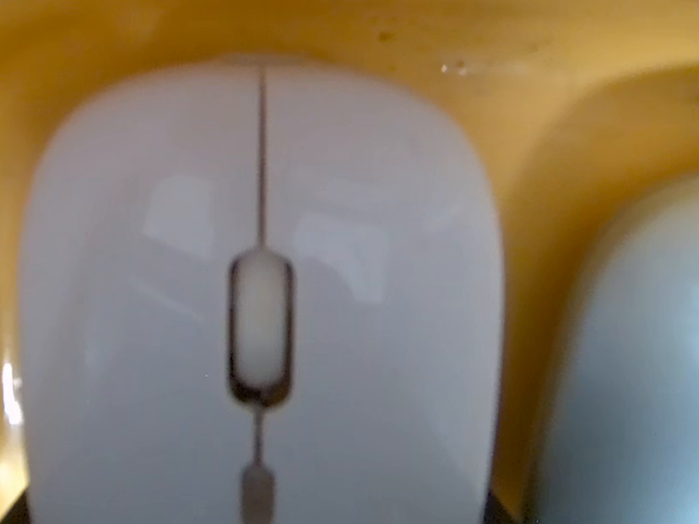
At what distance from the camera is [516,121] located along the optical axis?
0.075 m

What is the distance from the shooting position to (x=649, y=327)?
7.9cm

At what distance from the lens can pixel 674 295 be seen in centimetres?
7.8

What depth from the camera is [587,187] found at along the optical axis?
3.19 inches

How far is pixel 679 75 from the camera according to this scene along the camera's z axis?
0.074 meters

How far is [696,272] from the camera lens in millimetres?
77

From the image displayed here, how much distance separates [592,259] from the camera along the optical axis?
0.269 feet

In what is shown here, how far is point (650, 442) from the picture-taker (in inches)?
3.27

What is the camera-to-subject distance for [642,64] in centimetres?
7.3
